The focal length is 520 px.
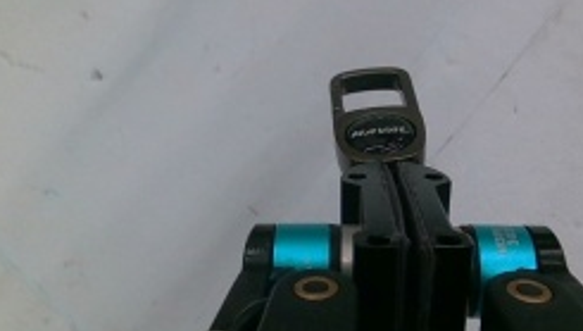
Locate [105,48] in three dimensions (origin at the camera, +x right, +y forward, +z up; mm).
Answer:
(-89, 261, 56)

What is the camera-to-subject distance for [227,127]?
0.244 meters

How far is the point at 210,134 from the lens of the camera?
0.245 meters

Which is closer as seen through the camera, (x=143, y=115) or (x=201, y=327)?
(x=201, y=327)

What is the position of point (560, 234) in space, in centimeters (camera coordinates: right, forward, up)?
(11.7, 21.3, -3.0)

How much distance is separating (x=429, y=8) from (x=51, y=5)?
186 millimetres

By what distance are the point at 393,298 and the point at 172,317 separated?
0.567 ft

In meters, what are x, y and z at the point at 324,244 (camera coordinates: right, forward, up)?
(0.006, 0.085, -0.013)

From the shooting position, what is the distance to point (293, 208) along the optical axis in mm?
232

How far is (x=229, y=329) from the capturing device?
0.239 ft

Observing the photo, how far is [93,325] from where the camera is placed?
23.5 cm

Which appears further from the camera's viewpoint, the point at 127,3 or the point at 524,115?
the point at 127,3

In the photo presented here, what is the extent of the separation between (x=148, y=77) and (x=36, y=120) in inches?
2.24

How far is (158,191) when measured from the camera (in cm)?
24.3

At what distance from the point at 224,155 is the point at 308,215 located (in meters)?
0.047

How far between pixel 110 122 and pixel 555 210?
207 mm

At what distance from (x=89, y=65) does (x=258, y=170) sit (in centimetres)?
9.9

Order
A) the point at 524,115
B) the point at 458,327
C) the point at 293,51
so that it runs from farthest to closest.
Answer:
the point at 293,51 > the point at 524,115 > the point at 458,327

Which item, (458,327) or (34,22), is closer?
(458,327)

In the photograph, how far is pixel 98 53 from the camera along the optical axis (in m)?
0.261

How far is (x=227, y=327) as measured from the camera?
0.074 m

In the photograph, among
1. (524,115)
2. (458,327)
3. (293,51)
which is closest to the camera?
(458,327)

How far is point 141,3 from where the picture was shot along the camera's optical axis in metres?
0.263
